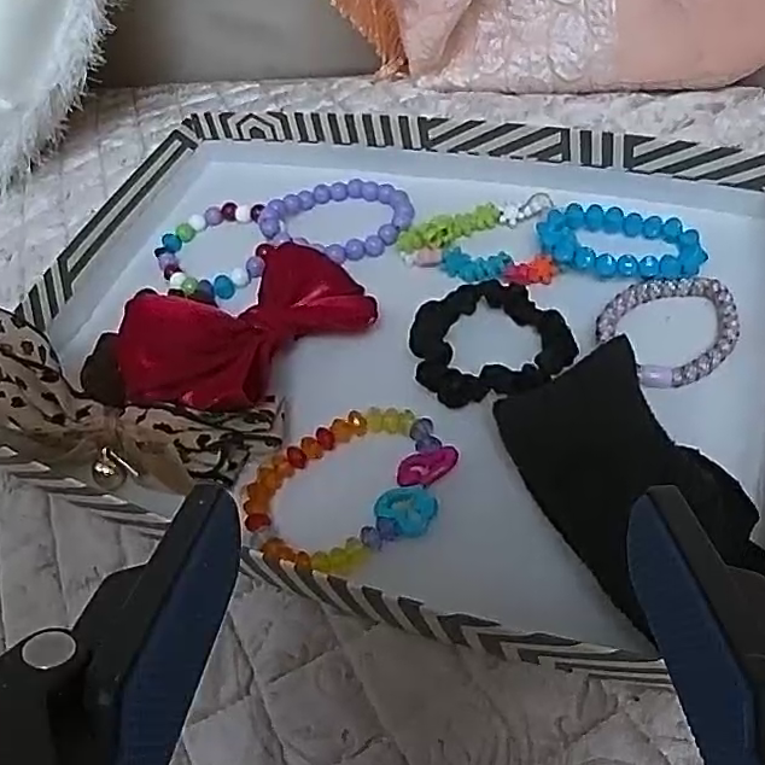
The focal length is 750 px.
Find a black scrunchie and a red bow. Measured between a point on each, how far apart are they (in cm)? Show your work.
Black scrunchie: pixel (453, 389), depth ~ 27.7 cm
Red bow: pixel (198, 356), depth ~ 28.5 cm
Difference in the image plane ~ 10.0 cm
Depth difference = 28.5 - 27.7 = 0.8 cm
Straight-line distance = sqrt(difference in the image plane**2 + depth difference**2) = sqrt(10.0**2 + 0.8**2) = 10.0 cm
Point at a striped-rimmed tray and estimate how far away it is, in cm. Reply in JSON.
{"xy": [492, 573], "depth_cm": 23.2}
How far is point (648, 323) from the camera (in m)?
0.293
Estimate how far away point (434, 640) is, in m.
0.220
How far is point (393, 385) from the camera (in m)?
0.292
